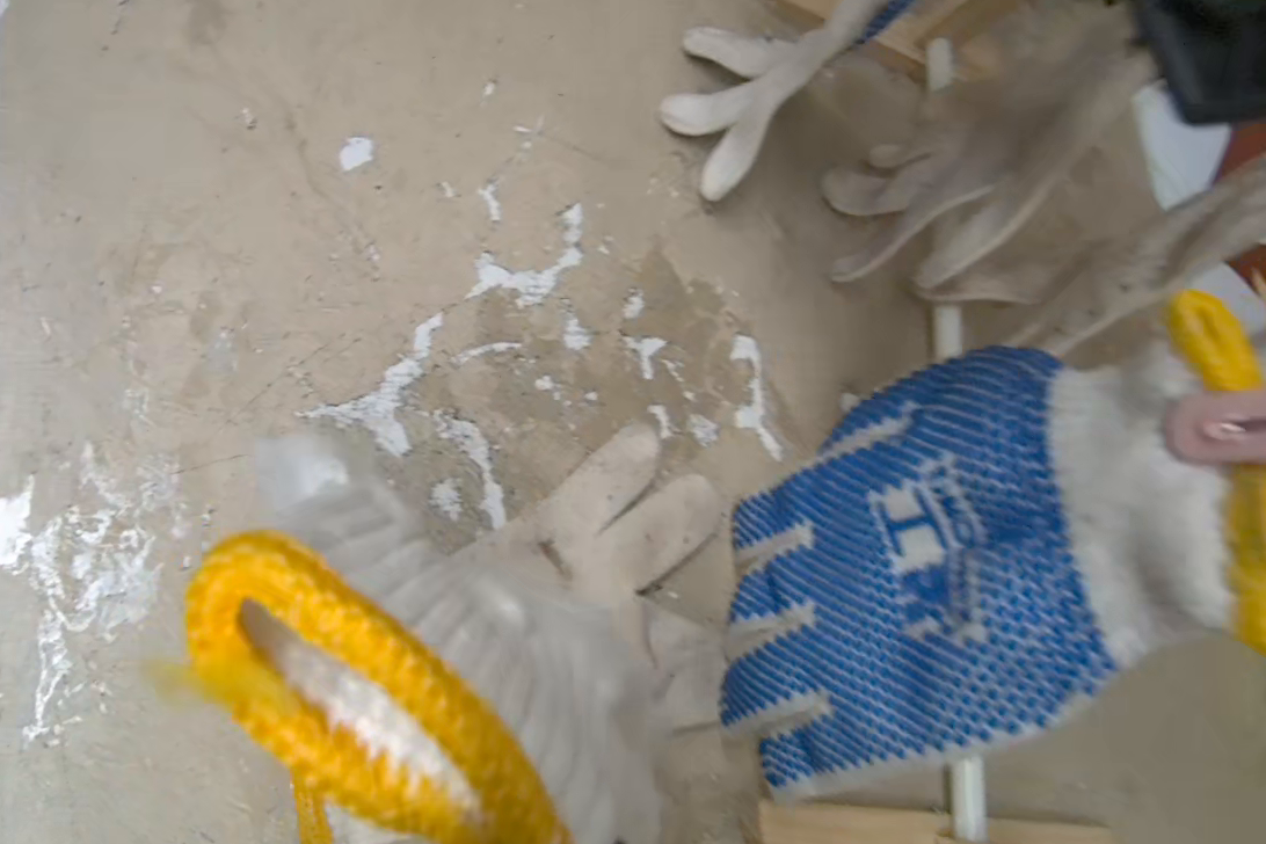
Measured across, the blue-dotted glove comes to 11 centimeters.
